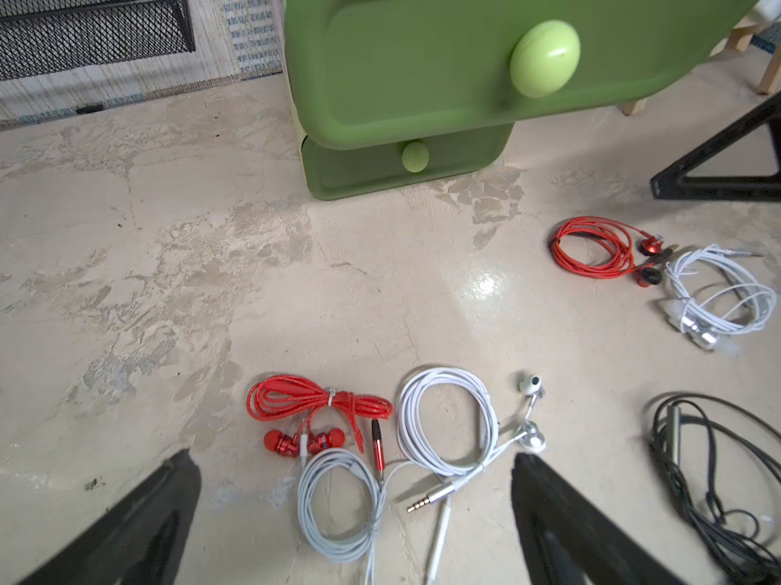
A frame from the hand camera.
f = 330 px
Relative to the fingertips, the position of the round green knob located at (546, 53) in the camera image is higher.
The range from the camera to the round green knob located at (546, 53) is 11.9 centimetres.
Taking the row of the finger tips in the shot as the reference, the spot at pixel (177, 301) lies above it.
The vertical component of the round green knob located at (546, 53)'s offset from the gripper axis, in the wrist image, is 10.5 centimetres up.
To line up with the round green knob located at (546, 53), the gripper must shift right.
